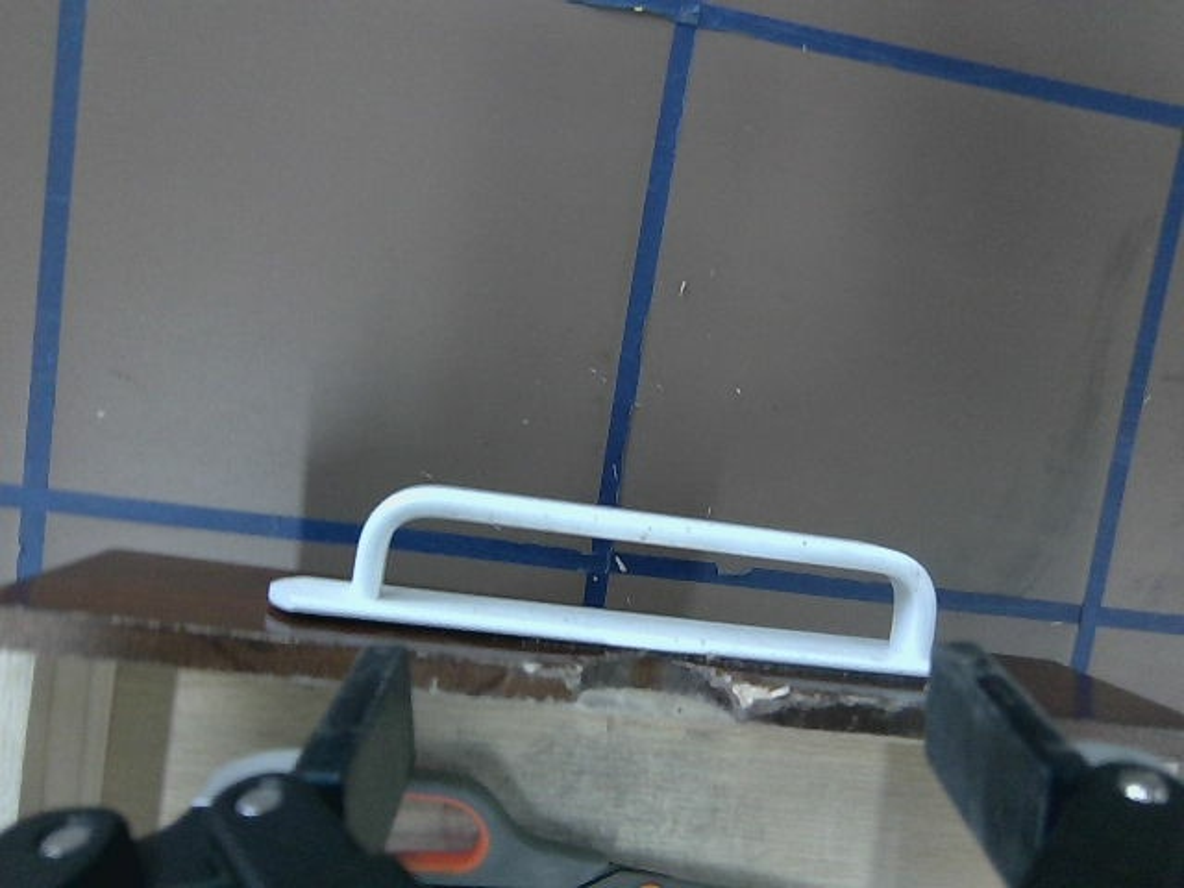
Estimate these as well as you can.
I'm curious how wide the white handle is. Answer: About 0.036 m.
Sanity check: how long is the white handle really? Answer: About 0.165 m.
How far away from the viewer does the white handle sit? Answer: About 0.249 m.
